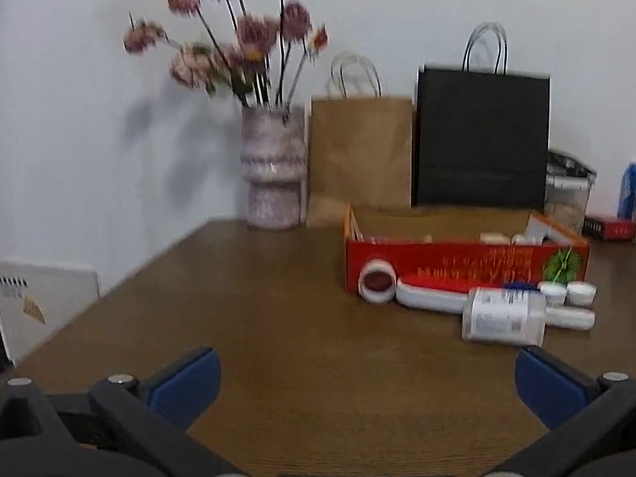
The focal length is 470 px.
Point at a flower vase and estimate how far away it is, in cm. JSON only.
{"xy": [275, 169], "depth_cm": 86.3}
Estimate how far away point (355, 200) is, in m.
0.92
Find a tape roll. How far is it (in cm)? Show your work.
Pixel: (376, 282)
Opposite edges: (375, 303), (379, 260)
Size in the image = sqrt((379 - 375)^2 + (303 - 260)^2) = 43 px
Real size: about 5.1 cm
Distance from the camera = focal length * real size / size in the image = 470 * 5.1 / 43 = 55.7 cm
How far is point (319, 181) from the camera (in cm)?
93.8
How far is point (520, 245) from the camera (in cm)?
57.6
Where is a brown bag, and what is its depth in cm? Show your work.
Pixel: (361, 160)
Opposite edges: (309, 139), (411, 143)
Size in the image = sqrt((411 - 309)^2 + (143 - 139)^2) = 102 px
Real size: about 20.8 cm
Distance from the camera = focal length * real size / size in the image = 470 * 20.8 / 102 = 95.8 cm
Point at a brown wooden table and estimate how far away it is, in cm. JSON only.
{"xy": [279, 319], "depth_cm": 50.0}
